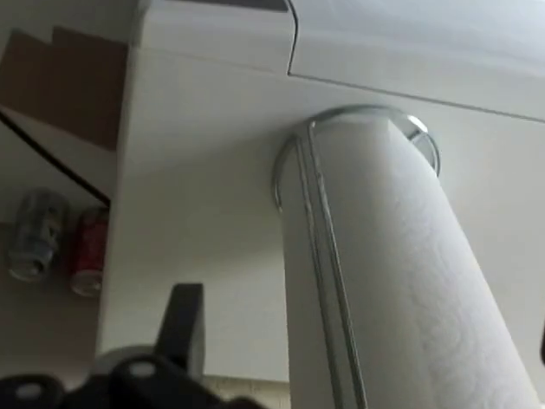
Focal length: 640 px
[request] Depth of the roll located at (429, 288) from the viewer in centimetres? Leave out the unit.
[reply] 30.3
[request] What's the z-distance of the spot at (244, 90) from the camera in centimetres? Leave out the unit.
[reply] 42.5
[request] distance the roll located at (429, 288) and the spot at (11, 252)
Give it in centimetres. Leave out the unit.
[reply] 61.5
